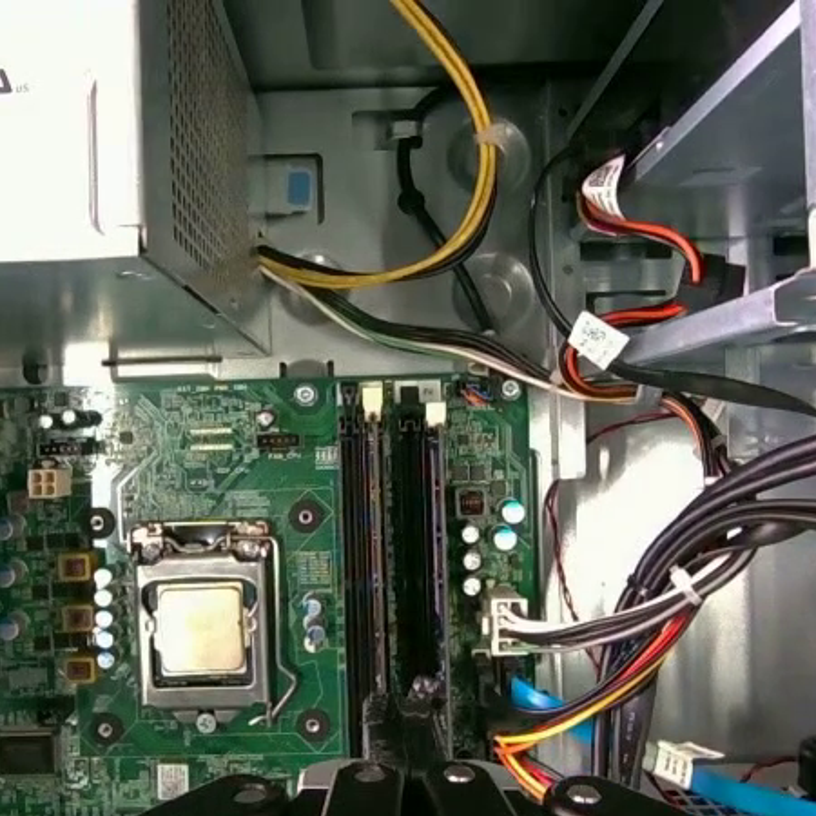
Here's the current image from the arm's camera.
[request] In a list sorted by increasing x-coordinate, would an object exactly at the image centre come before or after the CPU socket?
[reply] After
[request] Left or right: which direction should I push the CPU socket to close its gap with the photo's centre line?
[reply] Right
